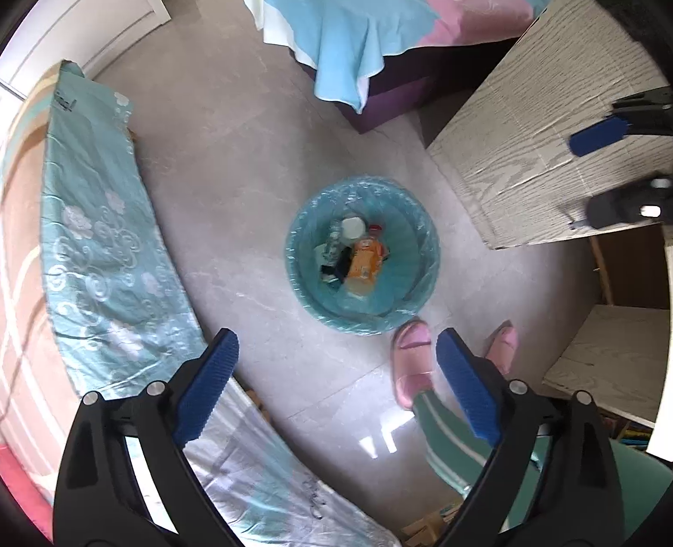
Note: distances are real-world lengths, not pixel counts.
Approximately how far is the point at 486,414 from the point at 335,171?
68.0cm

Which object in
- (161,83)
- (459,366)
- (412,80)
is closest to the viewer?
(459,366)

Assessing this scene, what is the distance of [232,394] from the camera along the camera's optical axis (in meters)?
0.490

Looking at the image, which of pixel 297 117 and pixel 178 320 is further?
pixel 297 117

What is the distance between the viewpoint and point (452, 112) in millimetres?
685

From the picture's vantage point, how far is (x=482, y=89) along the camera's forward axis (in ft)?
1.140

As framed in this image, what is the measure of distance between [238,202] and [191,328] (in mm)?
349

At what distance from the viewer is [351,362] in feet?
2.199

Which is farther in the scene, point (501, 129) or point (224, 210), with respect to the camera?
point (224, 210)

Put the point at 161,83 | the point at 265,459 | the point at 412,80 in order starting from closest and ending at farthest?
the point at 265,459 → the point at 412,80 → the point at 161,83

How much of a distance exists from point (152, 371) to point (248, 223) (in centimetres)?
44.7

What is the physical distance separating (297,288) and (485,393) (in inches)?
13.60

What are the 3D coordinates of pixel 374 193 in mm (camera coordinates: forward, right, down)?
(417, 62, -130)

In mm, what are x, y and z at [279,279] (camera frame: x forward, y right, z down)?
(660, -143, 14)

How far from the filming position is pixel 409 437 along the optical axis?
0.679 metres

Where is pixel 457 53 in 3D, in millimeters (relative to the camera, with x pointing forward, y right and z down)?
(406, 281, -508)

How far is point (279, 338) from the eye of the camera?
66.0 centimetres

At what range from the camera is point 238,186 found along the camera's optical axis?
654 millimetres

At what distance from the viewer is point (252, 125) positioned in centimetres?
65.5

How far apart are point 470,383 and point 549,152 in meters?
0.460

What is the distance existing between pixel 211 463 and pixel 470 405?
1.325 feet

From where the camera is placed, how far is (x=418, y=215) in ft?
1.341

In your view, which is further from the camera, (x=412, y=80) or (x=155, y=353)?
(x=412, y=80)
